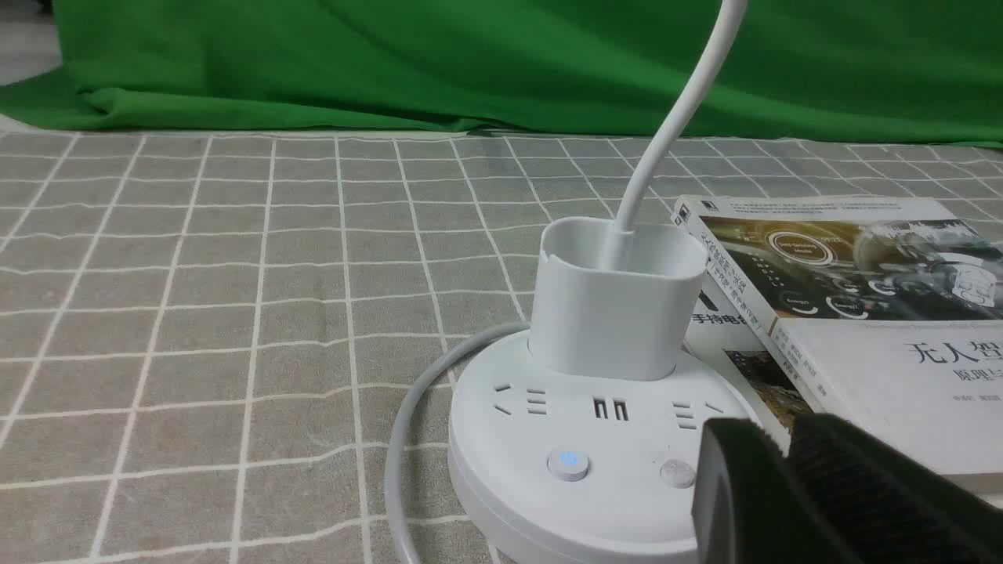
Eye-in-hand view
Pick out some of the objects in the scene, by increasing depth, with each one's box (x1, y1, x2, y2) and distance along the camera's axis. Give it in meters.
- white round power strip: [449, 331, 755, 564]; 0.265 m
- book: [675, 197, 1003, 494]; 0.372 m
- book: [684, 277, 811, 453]; 0.393 m
- green cloth: [0, 0, 1003, 143]; 0.674 m

